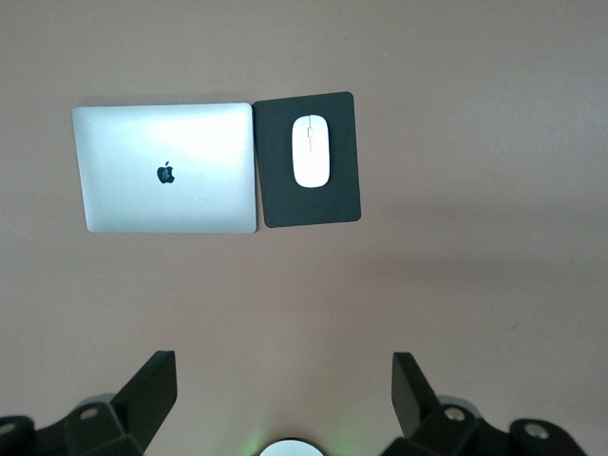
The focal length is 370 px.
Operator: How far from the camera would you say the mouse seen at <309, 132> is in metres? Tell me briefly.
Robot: Its depth is about 0.585 m.
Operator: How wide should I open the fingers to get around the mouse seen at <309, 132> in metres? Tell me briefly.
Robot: 0.058 m or so.
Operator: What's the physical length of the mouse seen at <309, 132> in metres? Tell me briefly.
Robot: Roughly 0.114 m at its longest.
